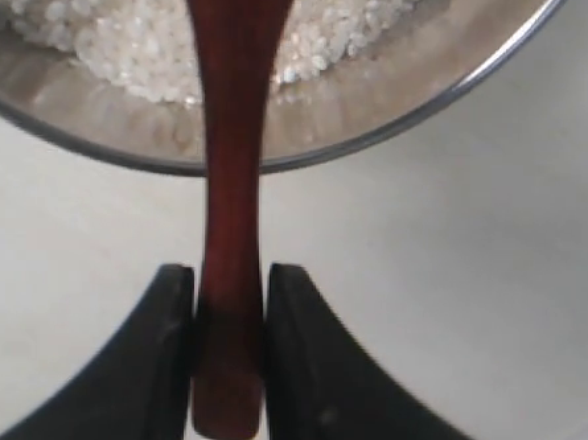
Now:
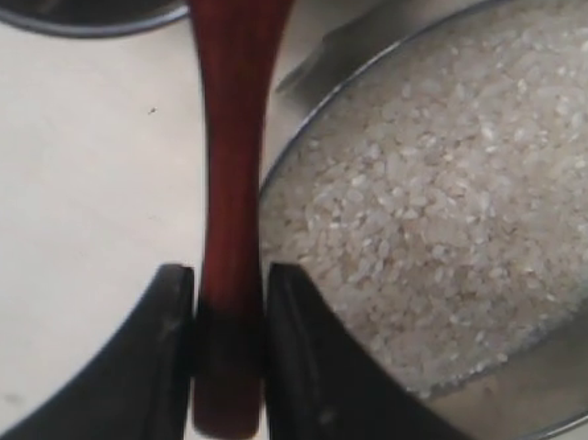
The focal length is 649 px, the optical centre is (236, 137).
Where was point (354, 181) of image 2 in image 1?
out of view
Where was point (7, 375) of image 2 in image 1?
out of view
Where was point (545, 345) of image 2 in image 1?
[375, 48]
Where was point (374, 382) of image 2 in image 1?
on the gripper
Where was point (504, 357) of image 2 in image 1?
[321, 63]
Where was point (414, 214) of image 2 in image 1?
out of view
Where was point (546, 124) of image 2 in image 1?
out of view
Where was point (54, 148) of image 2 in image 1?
out of view
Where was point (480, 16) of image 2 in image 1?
out of view
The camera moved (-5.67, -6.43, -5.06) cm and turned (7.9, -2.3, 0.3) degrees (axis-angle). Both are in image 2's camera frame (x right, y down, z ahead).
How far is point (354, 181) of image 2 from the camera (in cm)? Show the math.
In image 1: out of view, so can't triangulate
Estimated depth ≈ 17.2 cm
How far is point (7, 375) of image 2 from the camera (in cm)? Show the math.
In image 1: out of view, so can't triangulate
Estimated depth ≈ 23.3 cm
